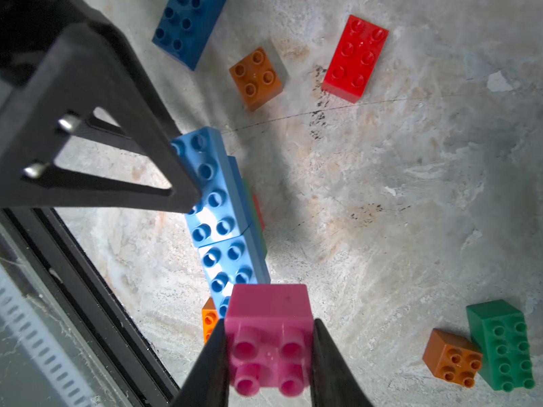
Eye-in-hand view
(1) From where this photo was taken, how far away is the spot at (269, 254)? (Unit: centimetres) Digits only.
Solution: 22.1
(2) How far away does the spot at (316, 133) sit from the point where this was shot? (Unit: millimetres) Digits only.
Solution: 204
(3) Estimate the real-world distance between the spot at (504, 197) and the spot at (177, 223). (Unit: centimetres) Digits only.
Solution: 29.3
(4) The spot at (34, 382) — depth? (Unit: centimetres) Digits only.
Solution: 25.5
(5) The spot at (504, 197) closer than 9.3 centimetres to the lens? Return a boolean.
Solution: false
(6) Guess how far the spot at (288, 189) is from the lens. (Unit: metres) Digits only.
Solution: 0.212
